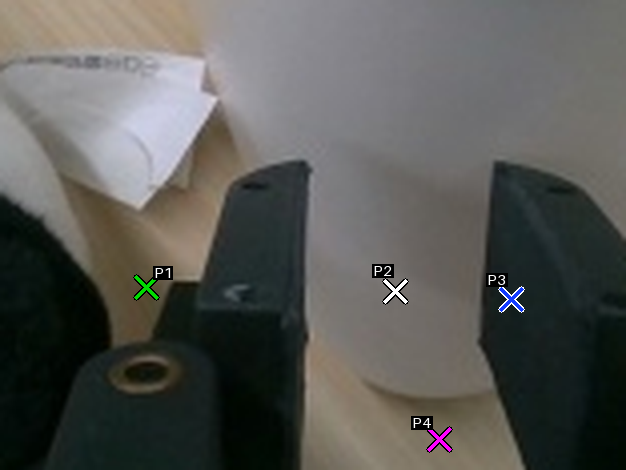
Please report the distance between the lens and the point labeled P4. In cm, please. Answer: about 20.7 cm
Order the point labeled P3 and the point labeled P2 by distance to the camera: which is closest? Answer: the point labeled P3
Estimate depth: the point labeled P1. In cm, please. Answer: about 22.7 cm
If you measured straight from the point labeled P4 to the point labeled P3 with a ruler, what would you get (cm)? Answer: about 12.3 cm
